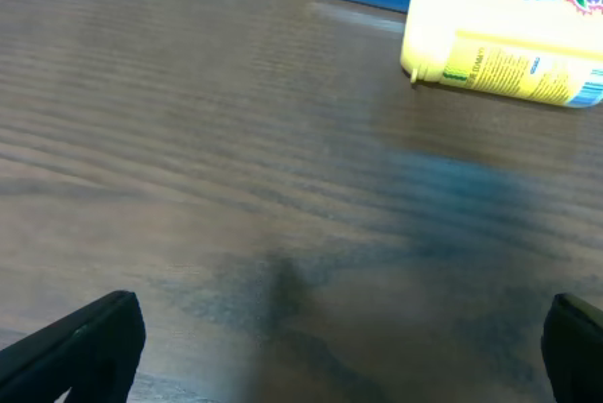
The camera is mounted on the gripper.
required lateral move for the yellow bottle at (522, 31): right
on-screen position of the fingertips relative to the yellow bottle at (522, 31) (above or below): below
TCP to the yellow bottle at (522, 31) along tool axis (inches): 4
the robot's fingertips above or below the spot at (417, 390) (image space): above
